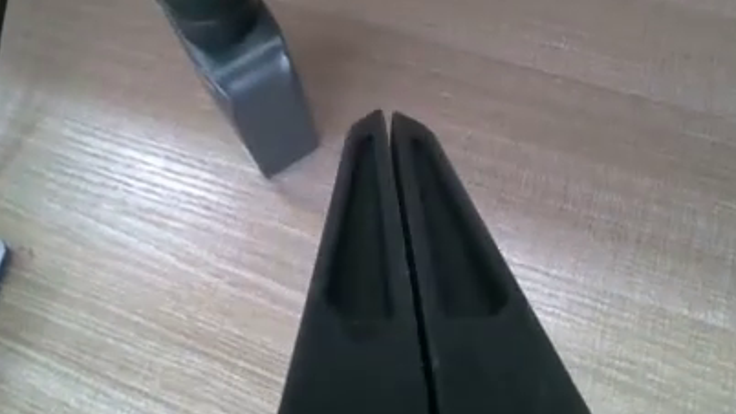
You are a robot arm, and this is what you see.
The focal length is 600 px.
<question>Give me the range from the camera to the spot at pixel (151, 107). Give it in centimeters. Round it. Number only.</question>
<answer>34</answer>
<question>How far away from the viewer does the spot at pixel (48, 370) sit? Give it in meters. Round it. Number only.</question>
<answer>0.29</answer>
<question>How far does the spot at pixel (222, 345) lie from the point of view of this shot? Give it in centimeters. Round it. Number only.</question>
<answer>29</answer>
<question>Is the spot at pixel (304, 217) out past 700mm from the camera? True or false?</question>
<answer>false</answer>
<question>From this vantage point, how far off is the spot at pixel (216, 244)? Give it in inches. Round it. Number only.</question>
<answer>12</answer>
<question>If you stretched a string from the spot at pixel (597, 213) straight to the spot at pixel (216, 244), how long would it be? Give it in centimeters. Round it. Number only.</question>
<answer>20</answer>
